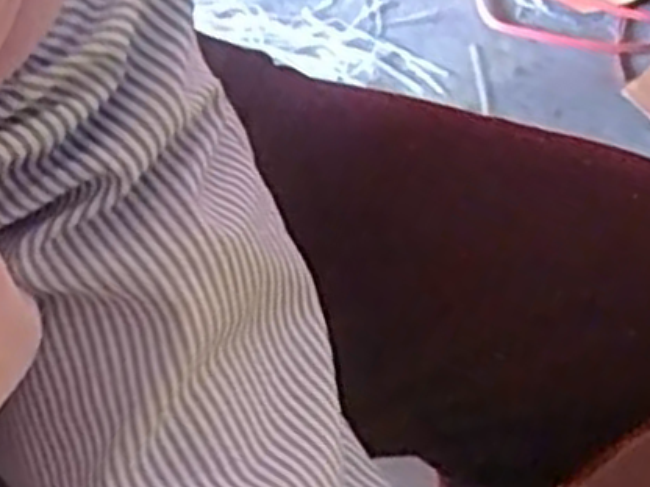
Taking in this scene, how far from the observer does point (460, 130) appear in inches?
18.45

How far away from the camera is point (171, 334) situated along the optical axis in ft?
0.959

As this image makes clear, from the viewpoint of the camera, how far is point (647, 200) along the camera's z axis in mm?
464

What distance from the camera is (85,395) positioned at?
296mm

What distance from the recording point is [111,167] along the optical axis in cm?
28.1

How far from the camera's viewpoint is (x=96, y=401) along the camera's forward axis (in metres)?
0.295

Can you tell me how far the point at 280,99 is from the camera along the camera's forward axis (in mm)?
468

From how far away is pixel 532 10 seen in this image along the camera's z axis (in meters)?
1.234

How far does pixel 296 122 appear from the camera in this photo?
1.550 ft
